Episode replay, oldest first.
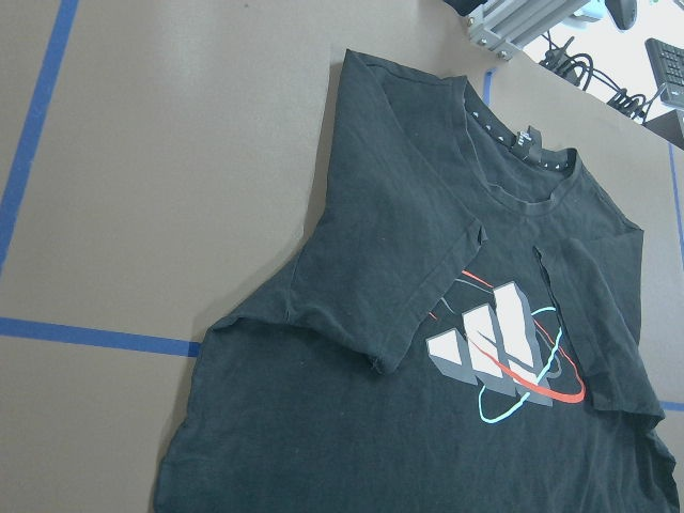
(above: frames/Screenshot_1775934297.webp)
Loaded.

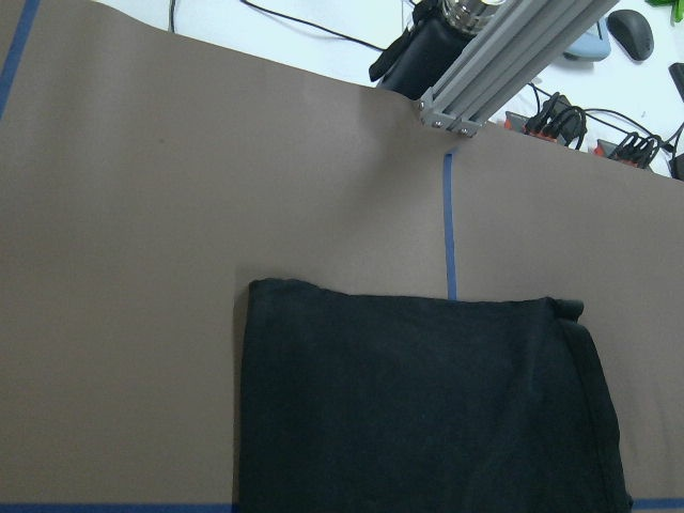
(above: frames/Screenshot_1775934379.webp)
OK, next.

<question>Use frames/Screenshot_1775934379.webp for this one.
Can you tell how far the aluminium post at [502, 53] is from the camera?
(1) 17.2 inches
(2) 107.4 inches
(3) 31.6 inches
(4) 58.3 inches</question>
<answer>(1) 17.2 inches</answer>
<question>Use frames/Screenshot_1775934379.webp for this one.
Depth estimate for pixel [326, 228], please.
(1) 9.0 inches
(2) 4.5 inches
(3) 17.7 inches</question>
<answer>(3) 17.7 inches</answer>
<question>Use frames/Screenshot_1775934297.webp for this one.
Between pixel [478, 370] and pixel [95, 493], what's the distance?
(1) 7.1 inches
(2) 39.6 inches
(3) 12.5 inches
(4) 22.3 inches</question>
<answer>(3) 12.5 inches</answer>
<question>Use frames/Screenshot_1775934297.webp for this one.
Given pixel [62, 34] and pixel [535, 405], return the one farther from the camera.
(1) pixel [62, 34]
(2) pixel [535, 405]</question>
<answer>(2) pixel [535, 405]</answer>
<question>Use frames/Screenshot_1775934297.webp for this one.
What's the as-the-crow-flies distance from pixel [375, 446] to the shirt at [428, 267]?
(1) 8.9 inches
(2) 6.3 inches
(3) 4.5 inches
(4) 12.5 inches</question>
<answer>(2) 6.3 inches</answer>
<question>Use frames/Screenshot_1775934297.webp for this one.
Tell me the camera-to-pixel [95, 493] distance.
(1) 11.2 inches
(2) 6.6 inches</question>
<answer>(1) 11.2 inches</answer>
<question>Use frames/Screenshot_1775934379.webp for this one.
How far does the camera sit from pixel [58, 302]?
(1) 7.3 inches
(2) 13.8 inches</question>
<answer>(2) 13.8 inches</answer>
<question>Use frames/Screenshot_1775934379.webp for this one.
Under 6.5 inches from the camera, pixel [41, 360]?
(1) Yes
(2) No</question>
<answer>(2) No</answer>
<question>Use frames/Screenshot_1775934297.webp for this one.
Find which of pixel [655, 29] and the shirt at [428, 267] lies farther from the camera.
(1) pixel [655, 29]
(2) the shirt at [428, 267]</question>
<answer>(1) pixel [655, 29]</answer>
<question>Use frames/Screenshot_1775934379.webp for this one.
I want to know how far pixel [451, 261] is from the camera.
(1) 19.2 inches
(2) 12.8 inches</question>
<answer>(1) 19.2 inches</answer>
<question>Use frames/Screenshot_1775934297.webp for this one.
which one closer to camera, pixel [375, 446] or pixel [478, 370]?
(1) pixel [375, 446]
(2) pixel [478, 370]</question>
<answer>(1) pixel [375, 446]</answer>
